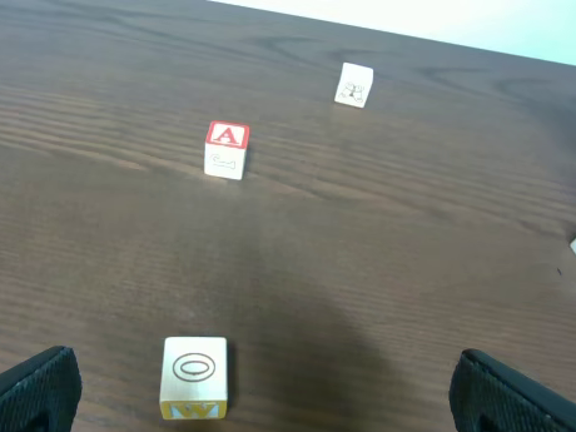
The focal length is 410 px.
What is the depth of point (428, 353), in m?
0.240
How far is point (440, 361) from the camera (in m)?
0.238
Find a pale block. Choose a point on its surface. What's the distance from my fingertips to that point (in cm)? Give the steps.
Where the fingertips would meet: at (258, 370), depth ~ 9.5 cm
Pale block: at (354, 83), depth ~ 39.4 cm
Forward = object depth - fingertip depth = 39.4 - 9.5 = 29.9 cm
Right of the fingertips ~ 9.1 cm
Down from the fingertips ~ -17.3 cm
Distance = sqrt(forward**2 + right**2 + down**2) = sqrt(29.9**2 + 9.1**2 + (-17.3)**2) = 35.7 cm
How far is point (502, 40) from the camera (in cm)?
55.0
